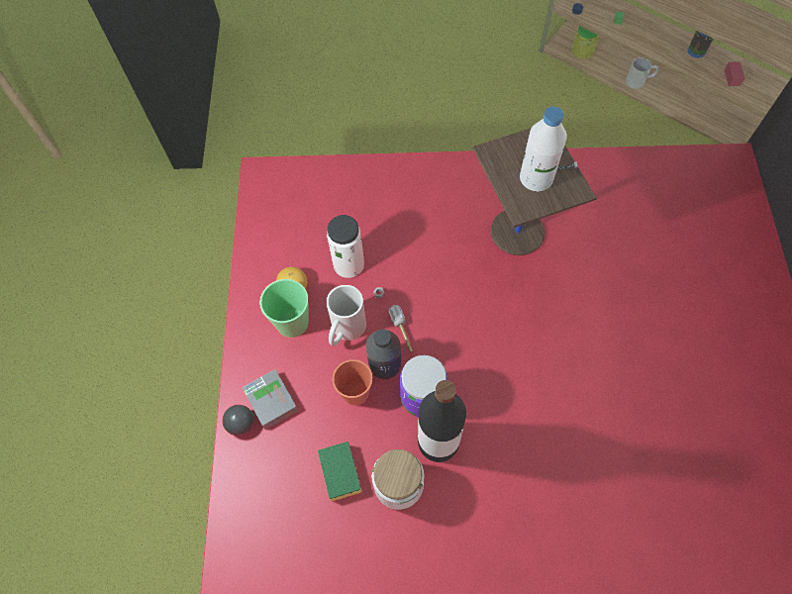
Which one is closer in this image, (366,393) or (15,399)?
(366,393)

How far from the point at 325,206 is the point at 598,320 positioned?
0.617 metres

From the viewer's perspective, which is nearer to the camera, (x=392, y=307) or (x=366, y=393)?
(x=366, y=393)

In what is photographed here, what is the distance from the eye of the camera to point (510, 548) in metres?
1.199

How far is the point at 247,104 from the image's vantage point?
254.3 centimetres

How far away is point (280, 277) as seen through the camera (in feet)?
4.522

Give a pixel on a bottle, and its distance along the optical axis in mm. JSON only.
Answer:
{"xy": [544, 150], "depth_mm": 1156}

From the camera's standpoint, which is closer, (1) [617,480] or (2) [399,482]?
(2) [399,482]

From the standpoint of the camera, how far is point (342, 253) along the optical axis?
1338 millimetres

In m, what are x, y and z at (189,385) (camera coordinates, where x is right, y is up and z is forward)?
(-0.614, -0.263, 2.080)

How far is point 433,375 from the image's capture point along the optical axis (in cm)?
121.5

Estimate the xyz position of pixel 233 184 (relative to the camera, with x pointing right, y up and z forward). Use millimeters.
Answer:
(-557, 384, 2391)

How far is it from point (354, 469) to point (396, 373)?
0.202m

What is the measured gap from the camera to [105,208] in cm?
235.9

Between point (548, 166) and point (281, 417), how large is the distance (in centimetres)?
65.6

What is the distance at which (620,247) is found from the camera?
145.1 cm

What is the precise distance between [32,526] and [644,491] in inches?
63.44

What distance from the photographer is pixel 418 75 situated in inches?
101.81
